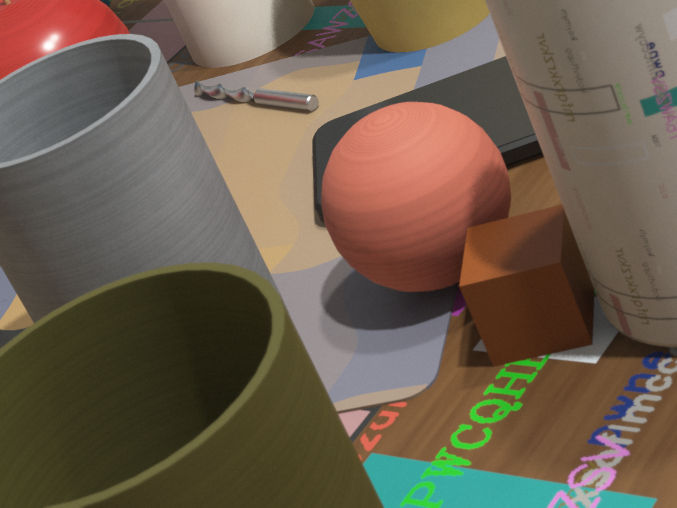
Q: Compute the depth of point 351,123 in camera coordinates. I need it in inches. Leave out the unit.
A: 26.2
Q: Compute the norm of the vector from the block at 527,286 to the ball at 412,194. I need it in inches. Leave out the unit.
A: 1.9
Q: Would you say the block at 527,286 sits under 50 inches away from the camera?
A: yes
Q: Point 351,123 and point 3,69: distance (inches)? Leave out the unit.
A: 5.8
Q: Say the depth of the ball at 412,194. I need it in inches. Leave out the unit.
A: 20.7
